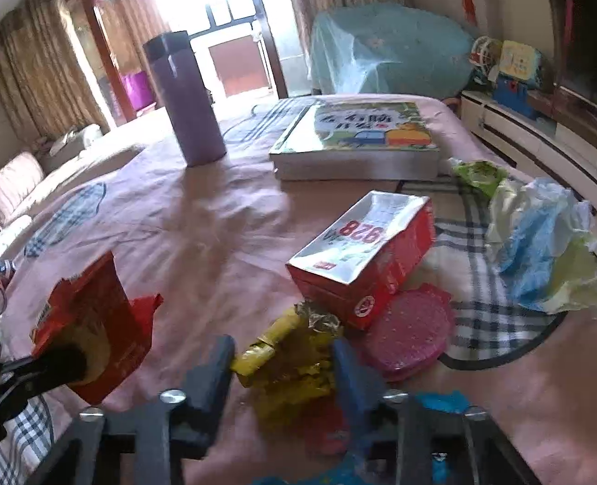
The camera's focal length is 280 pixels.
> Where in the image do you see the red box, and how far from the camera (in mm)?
(x=363, y=256), 133 millimeters
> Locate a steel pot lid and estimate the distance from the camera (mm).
I'd need a view that shows the steel pot lid, and this one doesn't.
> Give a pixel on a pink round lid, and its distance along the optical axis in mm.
(x=409, y=326), 128 millimeters
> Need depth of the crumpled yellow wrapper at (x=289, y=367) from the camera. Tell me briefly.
It's roughly 111 millimeters from the lens.
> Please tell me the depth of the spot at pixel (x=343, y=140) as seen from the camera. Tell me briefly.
It's roughly 261 millimeters from the lens.
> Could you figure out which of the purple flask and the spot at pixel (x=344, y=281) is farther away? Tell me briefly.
the purple flask
